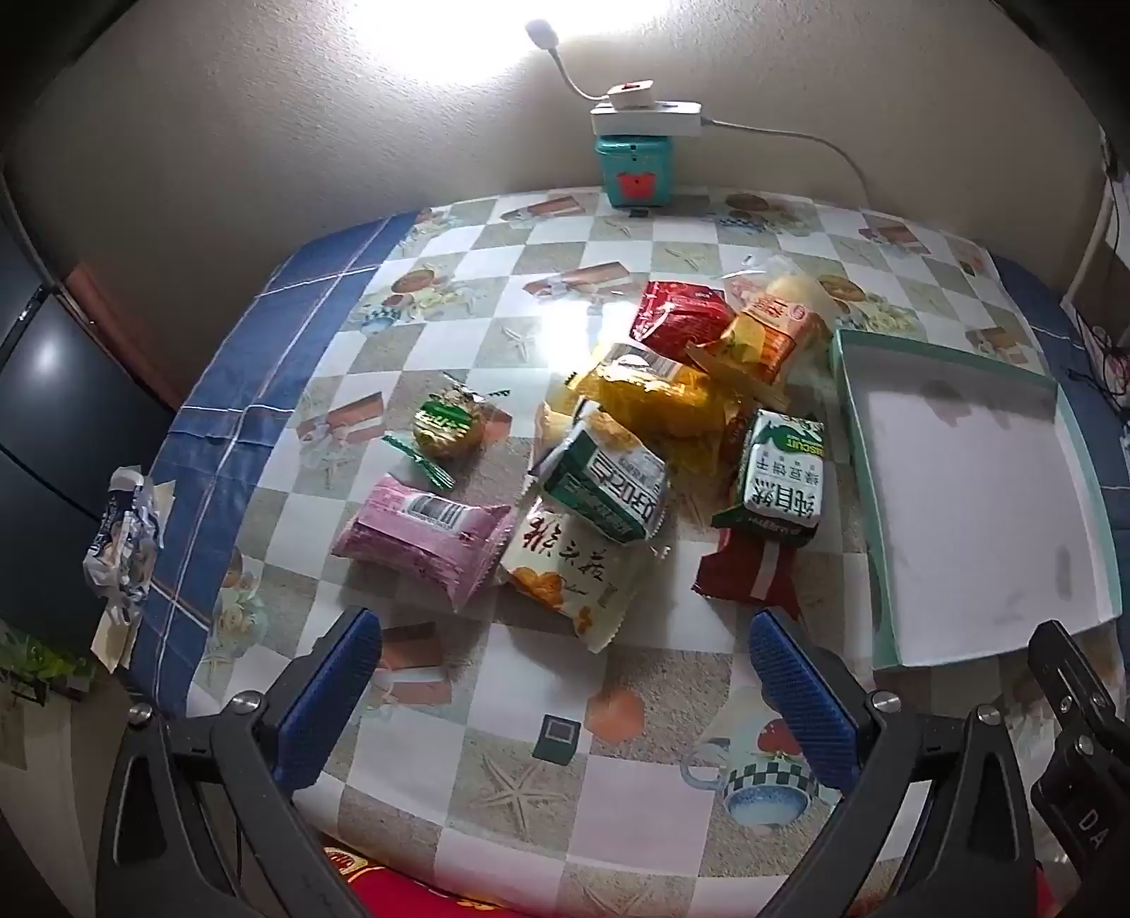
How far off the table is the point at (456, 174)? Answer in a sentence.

Measured up from the table, the point at (456, 174) is at 45 mm.

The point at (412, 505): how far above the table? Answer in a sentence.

Relative to the table, the height of the point at (412, 505) is 36 mm.

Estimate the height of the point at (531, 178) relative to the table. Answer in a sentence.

The point at (531, 178) is 19 mm above the table.

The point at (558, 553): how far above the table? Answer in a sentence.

Relative to the table, the height of the point at (558, 553) is 19 mm.

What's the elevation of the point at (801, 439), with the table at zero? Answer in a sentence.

Relative to the table, the height of the point at (801, 439) is 48 mm.

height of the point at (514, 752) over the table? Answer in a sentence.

The point at (514, 752) is 0 mm above the table.

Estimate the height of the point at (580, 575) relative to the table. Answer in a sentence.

Measured up from the table, the point at (580, 575) is at 19 mm.

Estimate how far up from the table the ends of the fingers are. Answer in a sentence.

The tool tip's height over the table is 103 mm.

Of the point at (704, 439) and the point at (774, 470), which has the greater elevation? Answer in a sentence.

The one that's higher is the point at (774, 470).

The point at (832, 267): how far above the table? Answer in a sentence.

Measured up from the table, the point at (832, 267) is at 0 mm.

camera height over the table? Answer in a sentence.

The lens's height over the table is 233 mm.

